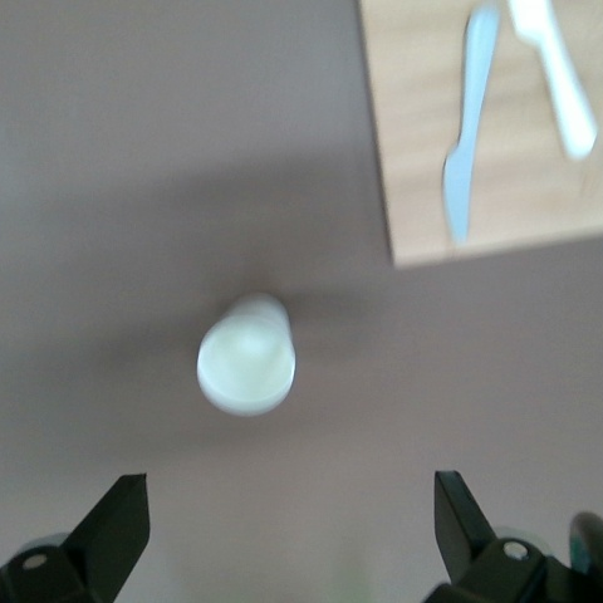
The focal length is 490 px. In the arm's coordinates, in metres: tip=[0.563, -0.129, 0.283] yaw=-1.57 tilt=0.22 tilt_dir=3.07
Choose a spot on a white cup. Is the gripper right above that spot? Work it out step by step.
White cup: pixel (246, 357)
Going straight down, the gripper lands at: (312, 263)
Error right in the picture ≈ -0.061 m
Error up in the picture ≈ -0.082 m
Picture right, in the arm's axes = (cos(yaw), sin(yaw)) = (cos(-1.57), sin(-1.57)) = (0.001, -1.000)
Picture up, in the arm's axes = (-sin(yaw), cos(yaw)) = (1.000, 0.001)
Move = error right * picture right + error up * picture up = -0.061 * (0.001, -1.000) + (-0.082) * (1.000, 0.001) = (-0.082, 0.061) m
New position = tip + move = (0.563, -0.129) + (-0.082, 0.061) = (0.481, -0.068) m
Length of the move = sqrt((-0.082)^2 + 0.061^2) = 0.102 m
Lined up (within 0.02 m)? 0.102 >= 0.02, so no
